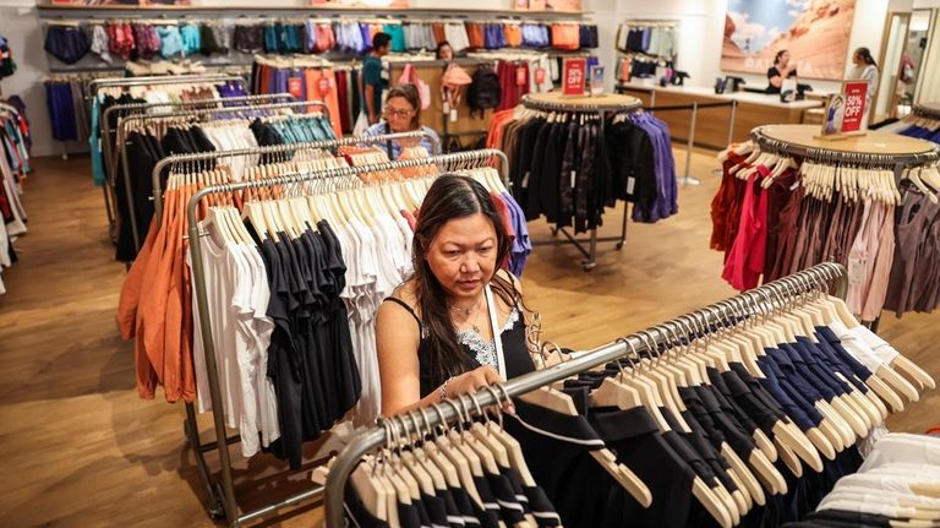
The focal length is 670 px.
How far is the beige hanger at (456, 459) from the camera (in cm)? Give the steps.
Edges: (437, 425), (483, 509)
Real span: about 17.0 cm
Apparent span = sqrt((483 - 437)^2 + (509 - 425)^2) = 96 px
Distance from the camera = focal length * real span / apparent span = 670 * 17.0 / 96 = 118.6 cm
